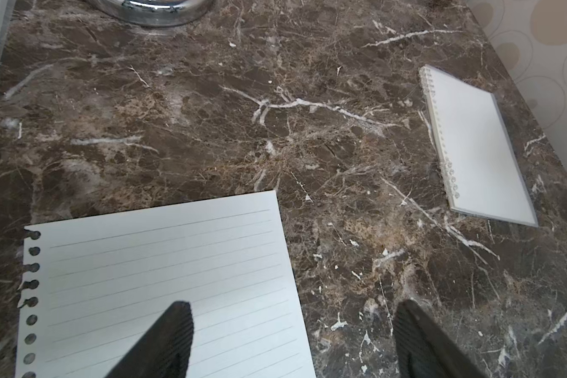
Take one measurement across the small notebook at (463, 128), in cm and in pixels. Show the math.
Physical size: about 21.3 cm
Endpoints: (444, 72), (496, 219)
Apparent size = sqrt((496 - 444)^2 + (219 - 72)^2) = 156 px
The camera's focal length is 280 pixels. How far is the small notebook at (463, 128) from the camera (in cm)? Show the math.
Depth = focal length * physical size / apparent size = 280 * 21.3 / 156 = 38.2 cm
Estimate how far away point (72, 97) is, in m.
0.228
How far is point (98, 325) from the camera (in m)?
0.178
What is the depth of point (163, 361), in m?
0.075
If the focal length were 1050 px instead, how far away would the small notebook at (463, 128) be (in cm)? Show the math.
Depth = focal length * physical size / apparent size = 1050 * 21.3 / 156 = 143.4 cm
